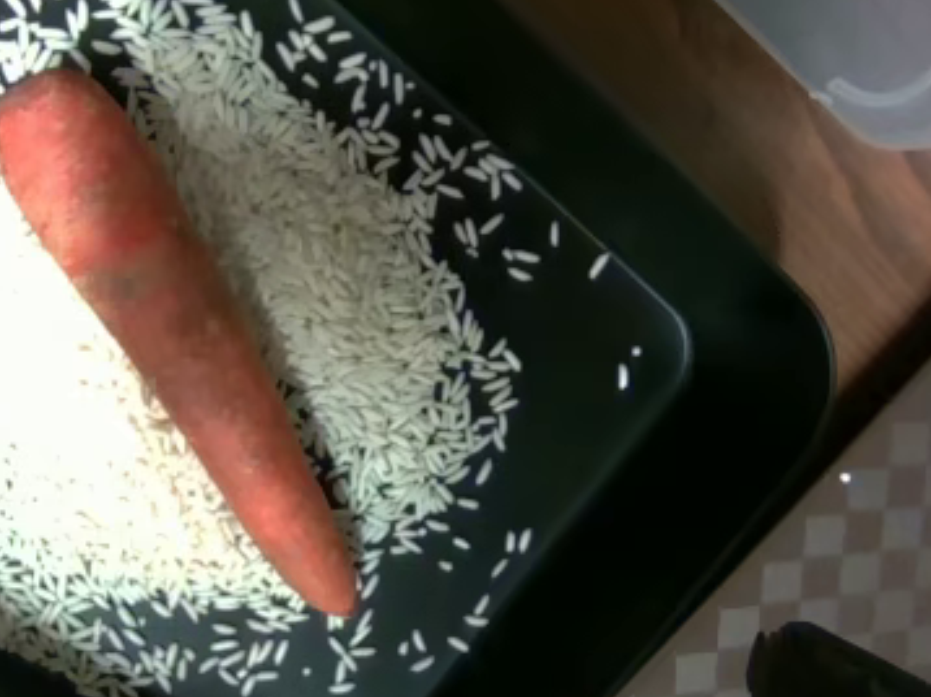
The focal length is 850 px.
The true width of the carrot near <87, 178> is 0.023 m.
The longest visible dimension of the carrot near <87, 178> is 0.131 m.
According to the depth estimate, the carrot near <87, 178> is 0.158 m from the camera.
